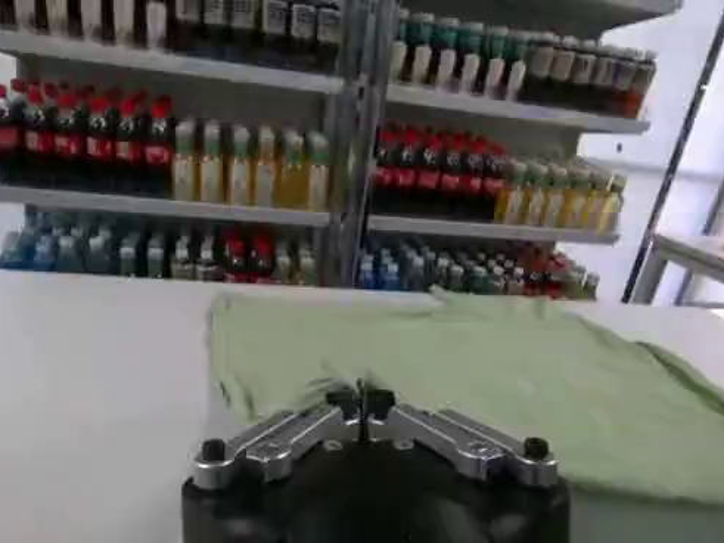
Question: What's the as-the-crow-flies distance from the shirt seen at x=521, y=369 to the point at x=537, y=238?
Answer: 1.106 metres

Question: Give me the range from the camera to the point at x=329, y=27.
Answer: 1.282 metres

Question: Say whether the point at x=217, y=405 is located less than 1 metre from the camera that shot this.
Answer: yes

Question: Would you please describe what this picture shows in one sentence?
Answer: A robot gripper is over a white table with a light green piece of fabric spread on it, in front of shelves stocked with bottled drinks.

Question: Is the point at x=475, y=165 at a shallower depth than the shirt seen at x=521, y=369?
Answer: no

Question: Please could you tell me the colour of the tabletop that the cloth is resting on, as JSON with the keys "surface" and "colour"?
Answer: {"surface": "tabletop", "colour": "white"}

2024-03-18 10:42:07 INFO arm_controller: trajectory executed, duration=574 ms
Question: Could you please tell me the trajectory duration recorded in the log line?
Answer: The recorded trajectory duration is 574 ms.

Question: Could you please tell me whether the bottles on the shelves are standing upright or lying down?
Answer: Standing upright

